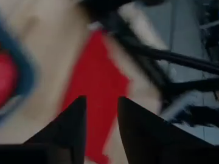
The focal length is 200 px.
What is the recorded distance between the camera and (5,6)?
0.255 m

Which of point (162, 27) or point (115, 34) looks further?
point (162, 27)

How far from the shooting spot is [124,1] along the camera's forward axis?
14.88 inches

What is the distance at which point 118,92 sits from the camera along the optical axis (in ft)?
1.388

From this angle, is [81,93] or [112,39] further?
[112,39]

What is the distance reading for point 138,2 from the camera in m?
0.370

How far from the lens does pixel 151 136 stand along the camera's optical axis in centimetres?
6.7

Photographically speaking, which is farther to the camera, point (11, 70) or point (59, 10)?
point (59, 10)

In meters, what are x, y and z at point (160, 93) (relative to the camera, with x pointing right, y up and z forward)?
(0.152, -0.035, 0.627)

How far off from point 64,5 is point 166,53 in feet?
0.887

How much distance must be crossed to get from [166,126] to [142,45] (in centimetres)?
44.0

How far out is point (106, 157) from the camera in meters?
0.358

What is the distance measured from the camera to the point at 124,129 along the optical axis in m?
0.094

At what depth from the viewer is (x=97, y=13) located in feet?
1.320

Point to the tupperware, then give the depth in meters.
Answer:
[27,67], 0.219 meters

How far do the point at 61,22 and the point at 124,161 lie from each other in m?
0.318

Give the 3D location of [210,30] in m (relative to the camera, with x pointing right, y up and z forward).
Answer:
(1.698, 0.886, 3.522)

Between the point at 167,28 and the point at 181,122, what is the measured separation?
8.615ft
